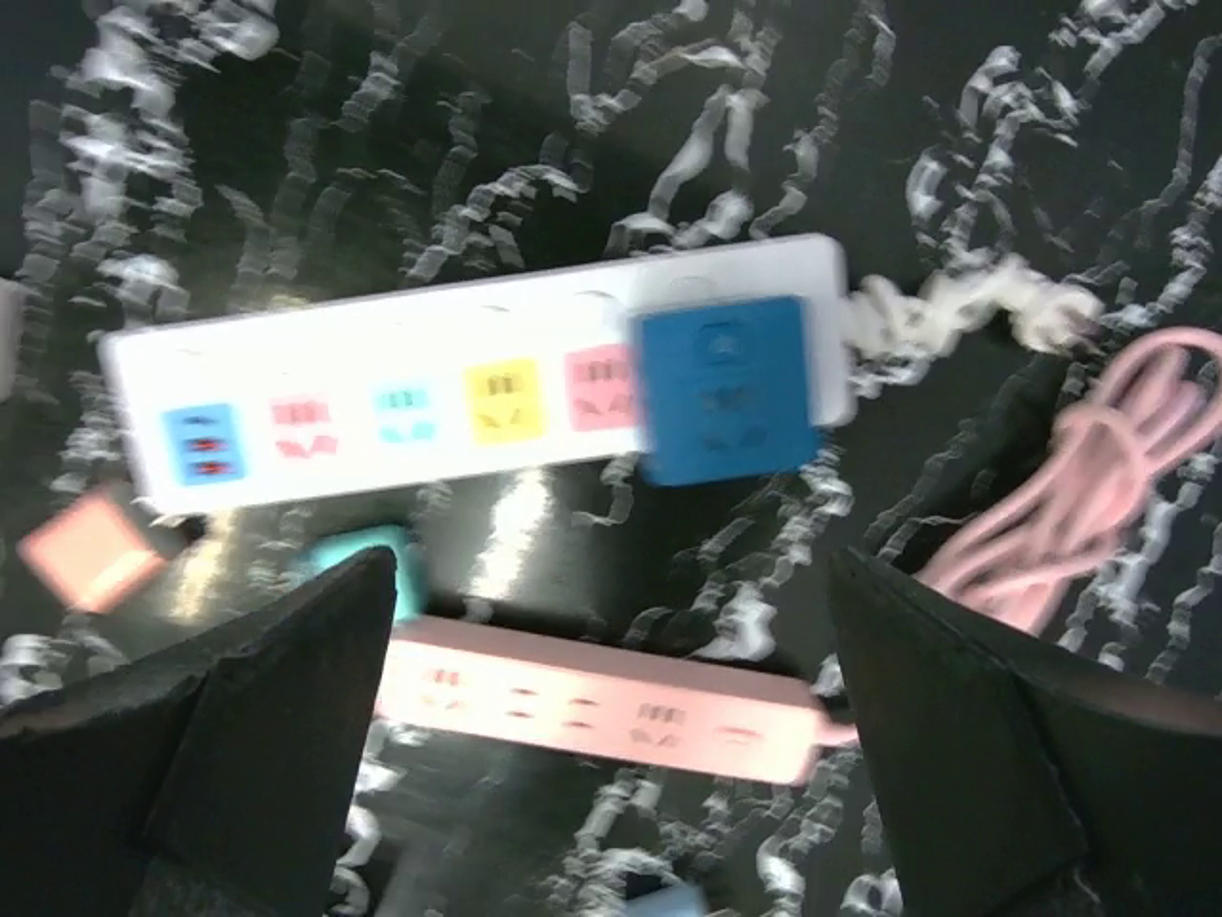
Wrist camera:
Query: Before I pick it up, is the blue cube at (722,373) wider than 0.03 m? Reply YES or NO.
Result: YES.
Query: Order the blue cube at (722,373) and the pink socket at (596,371) by distance to the camera: which is closest?
Result: The blue cube sits closer.
